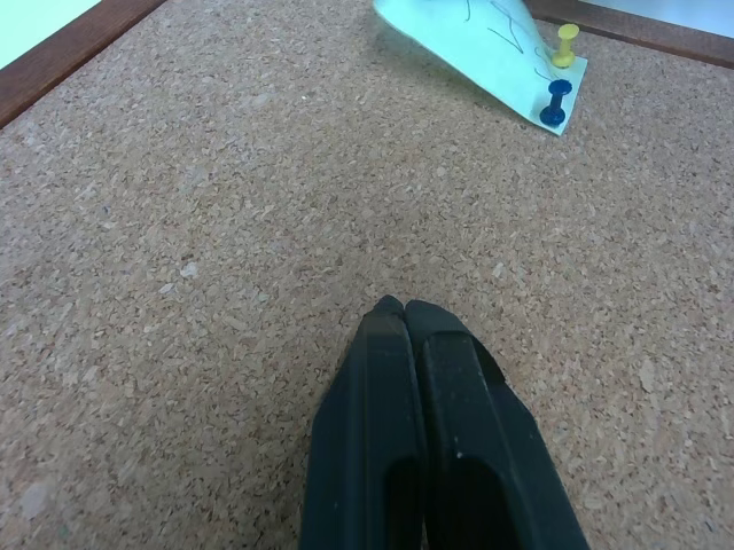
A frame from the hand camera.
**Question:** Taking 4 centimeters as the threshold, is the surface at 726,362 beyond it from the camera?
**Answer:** Yep

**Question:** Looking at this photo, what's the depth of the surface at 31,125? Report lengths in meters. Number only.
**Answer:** 0.134

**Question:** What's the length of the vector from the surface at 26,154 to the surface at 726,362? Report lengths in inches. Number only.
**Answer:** 7.5

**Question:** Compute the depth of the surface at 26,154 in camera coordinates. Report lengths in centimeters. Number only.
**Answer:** 12.8

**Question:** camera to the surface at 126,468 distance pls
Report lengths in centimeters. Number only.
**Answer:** 8.6

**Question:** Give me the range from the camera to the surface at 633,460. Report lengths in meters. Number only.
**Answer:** 0.092

